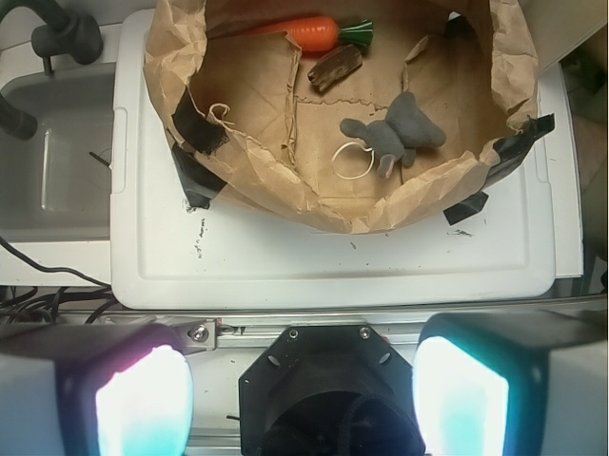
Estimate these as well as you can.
the gray animal seen at (x=395, y=132) to the gray sink seen at (x=52, y=152) straight line = 34 cm
camera depth of the gray sink seen at (x=52, y=152) = 31 cm
the spot at pixel (x=353, y=40) to the spot at pixel (x=359, y=105) straight line = 6 cm
the spot at pixel (x=148, y=246) z distance from camera = 28 cm
the gray animal seen at (x=395, y=132) distance to camera = 25 cm
the spot at pixel (x=301, y=290) observed depth = 28 cm
